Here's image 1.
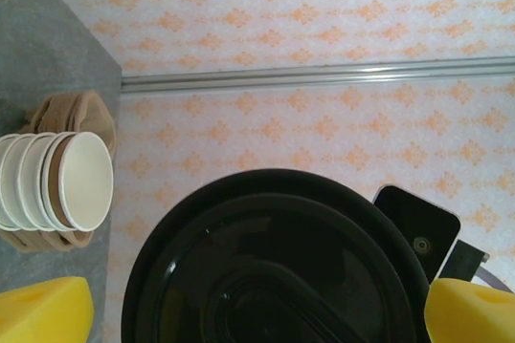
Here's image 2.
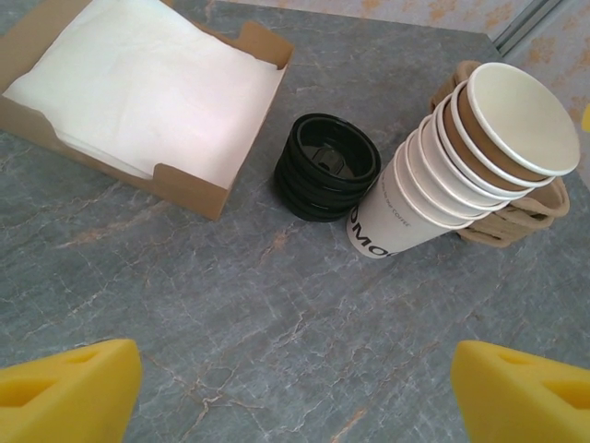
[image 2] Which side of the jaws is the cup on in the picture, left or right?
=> right
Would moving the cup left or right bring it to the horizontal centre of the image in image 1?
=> right
